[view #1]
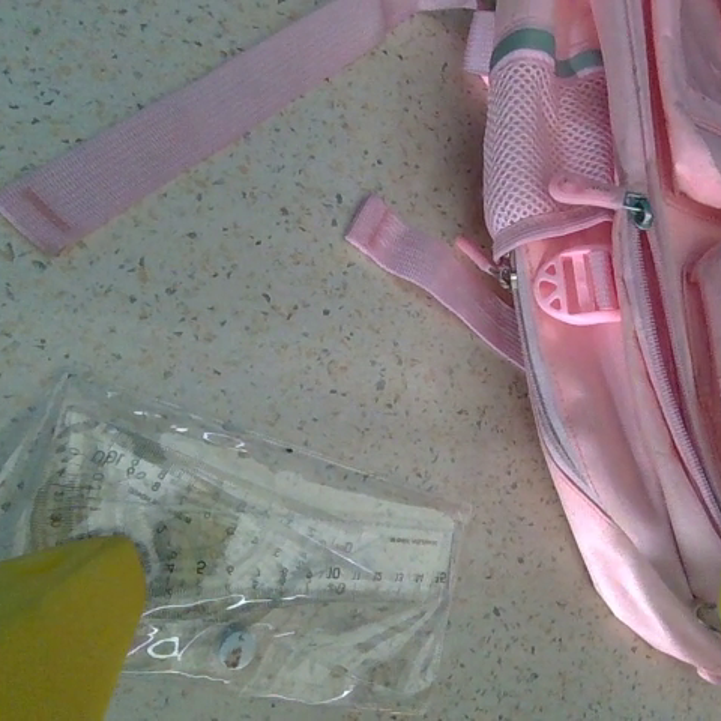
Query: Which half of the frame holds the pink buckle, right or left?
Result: right
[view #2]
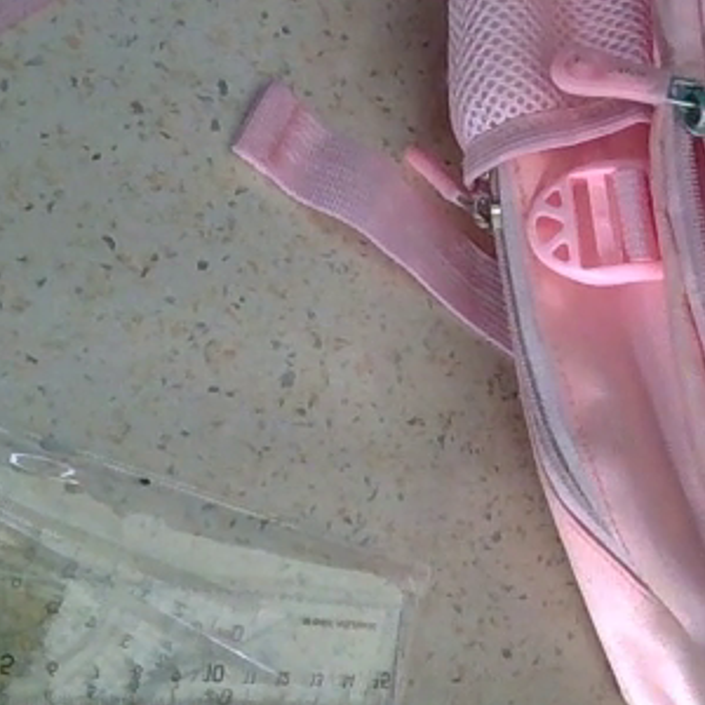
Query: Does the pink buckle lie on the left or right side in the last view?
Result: right
